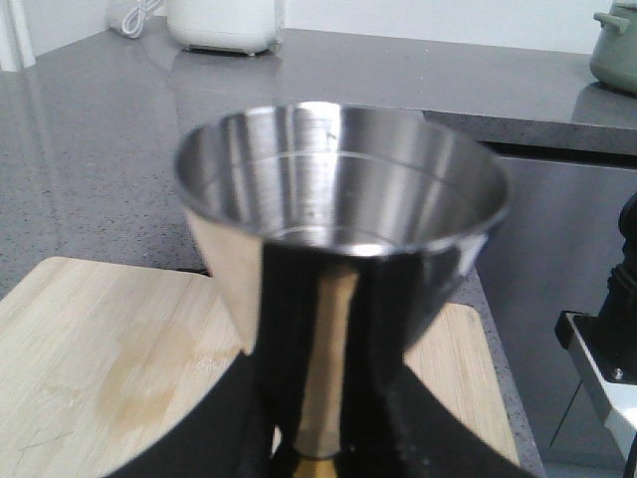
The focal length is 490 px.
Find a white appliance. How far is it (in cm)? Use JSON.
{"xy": [225, 26], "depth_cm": 91.1}
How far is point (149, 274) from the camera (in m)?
0.317
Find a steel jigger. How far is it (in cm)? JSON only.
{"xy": [338, 219], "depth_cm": 12.0}
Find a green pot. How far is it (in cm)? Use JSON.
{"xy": [617, 49], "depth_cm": 86.9}
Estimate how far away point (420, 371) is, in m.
0.259
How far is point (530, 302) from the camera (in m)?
0.887
